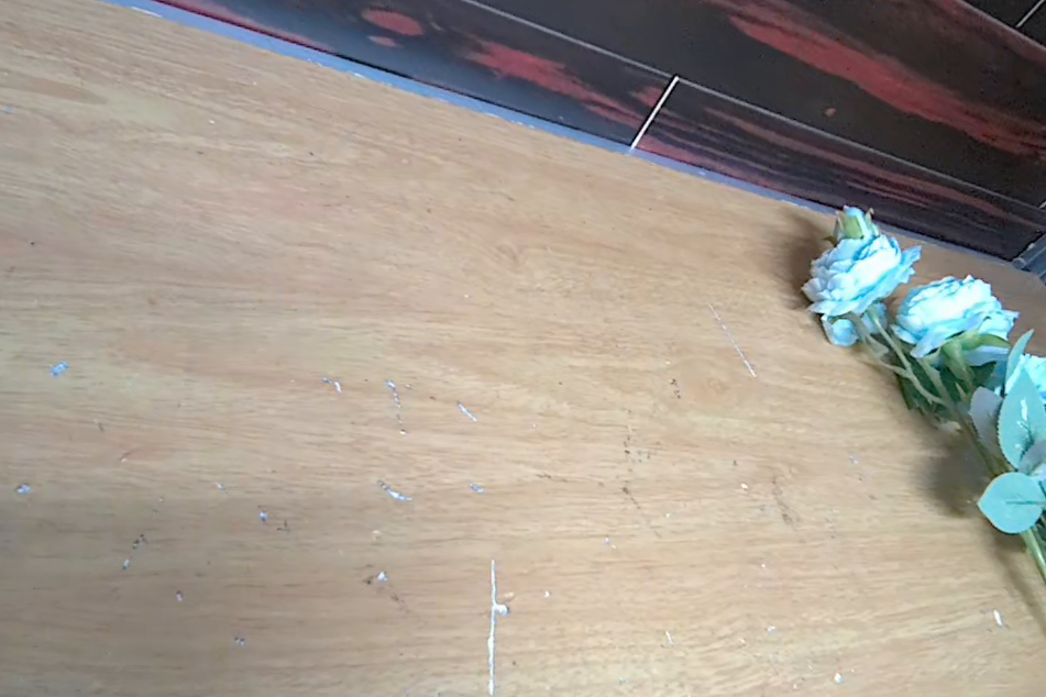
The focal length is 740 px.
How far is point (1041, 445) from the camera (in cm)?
41.7
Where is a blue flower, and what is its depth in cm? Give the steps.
Position in the image: (946, 309)
Endpoints: (893, 328), (998, 301)
Apparent size = √((998 - 893)² + (328 - 301)²) = 108 px
Real size ≈ 6.4 cm
Distance = focal length × real size / apparent size = 740 × 6.4 / 108 = 43.9 cm
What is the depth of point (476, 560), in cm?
27.2
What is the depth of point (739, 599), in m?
0.322
